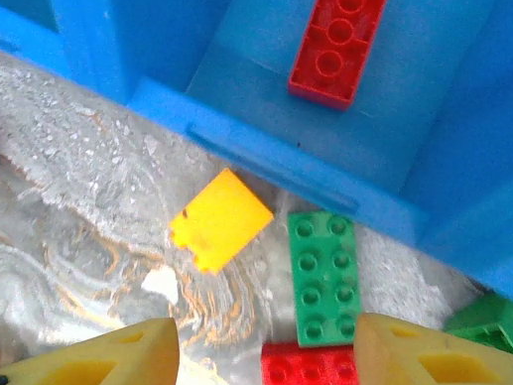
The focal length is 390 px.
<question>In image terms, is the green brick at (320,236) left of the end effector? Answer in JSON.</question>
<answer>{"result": false}</answer>
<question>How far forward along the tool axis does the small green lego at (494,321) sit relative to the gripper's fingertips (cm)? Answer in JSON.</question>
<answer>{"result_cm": 6.2}</answer>
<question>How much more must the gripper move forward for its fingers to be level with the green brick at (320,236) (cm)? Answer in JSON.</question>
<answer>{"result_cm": 9.0}</answer>
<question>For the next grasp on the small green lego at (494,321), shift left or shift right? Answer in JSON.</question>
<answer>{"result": "right"}</answer>
